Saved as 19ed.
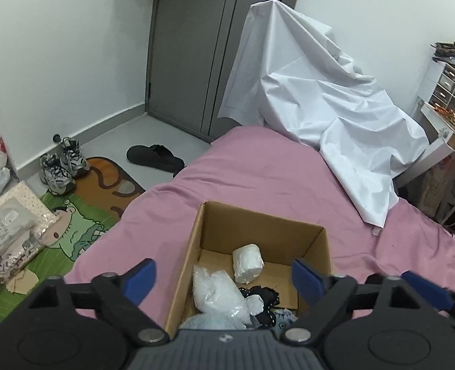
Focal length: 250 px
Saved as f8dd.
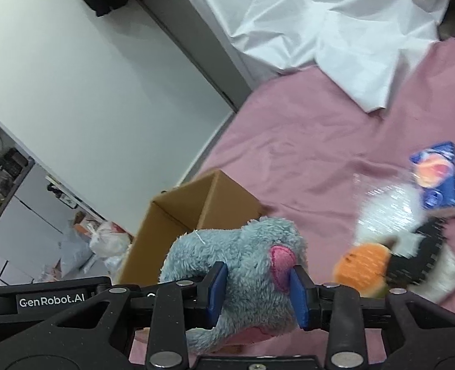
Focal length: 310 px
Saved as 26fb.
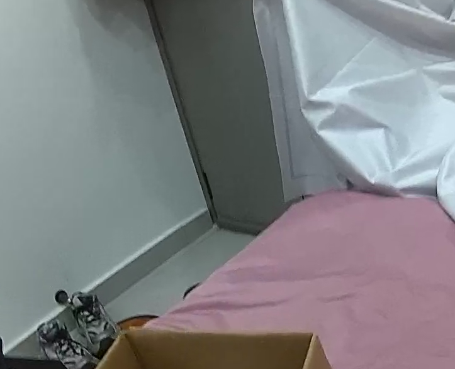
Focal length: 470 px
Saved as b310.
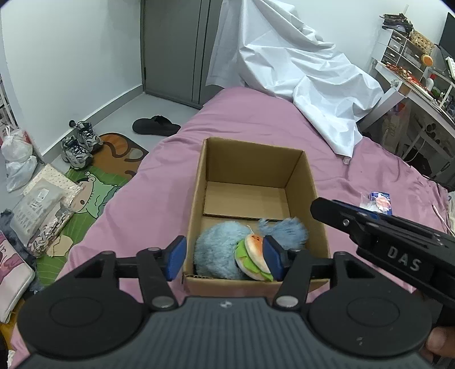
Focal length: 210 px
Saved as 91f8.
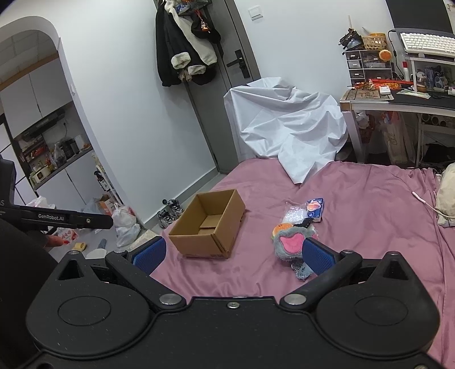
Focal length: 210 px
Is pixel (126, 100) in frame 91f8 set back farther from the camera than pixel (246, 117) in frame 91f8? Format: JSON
{"value": true}
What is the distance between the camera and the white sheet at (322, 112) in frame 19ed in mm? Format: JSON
{"value_mm": 673}
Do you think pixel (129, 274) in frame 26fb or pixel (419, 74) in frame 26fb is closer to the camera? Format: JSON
{"value": "pixel (419, 74) in frame 26fb"}
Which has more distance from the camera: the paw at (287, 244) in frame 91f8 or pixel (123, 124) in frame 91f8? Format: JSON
{"value": "pixel (123, 124) in frame 91f8"}
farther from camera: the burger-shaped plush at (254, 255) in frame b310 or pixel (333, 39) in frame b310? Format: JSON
{"value": "pixel (333, 39) in frame b310"}
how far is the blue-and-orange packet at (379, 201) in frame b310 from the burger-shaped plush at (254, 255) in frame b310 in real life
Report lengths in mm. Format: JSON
{"value_mm": 353}
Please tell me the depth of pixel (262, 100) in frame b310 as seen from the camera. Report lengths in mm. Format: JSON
{"value_mm": 578}
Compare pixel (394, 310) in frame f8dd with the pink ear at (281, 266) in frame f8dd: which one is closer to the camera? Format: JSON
{"value": "pixel (394, 310) in frame f8dd"}
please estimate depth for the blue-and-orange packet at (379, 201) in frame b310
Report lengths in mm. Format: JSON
{"value_mm": 366}
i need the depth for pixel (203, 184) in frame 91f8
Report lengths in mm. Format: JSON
{"value_mm": 2069}
